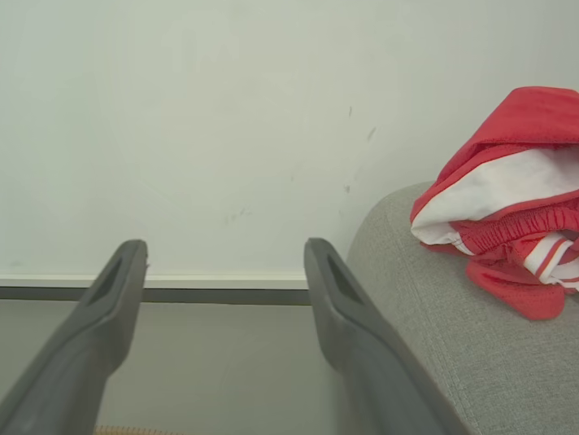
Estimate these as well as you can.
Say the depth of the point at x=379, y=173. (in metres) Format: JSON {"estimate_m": 0.663}
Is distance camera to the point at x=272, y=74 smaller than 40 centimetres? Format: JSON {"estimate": false}
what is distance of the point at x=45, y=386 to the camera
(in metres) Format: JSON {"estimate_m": 0.062}
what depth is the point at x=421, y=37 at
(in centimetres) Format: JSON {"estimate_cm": 56.8}
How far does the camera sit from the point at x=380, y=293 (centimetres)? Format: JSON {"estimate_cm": 41.5}
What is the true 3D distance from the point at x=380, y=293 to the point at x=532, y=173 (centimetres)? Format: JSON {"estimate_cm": 17.6}
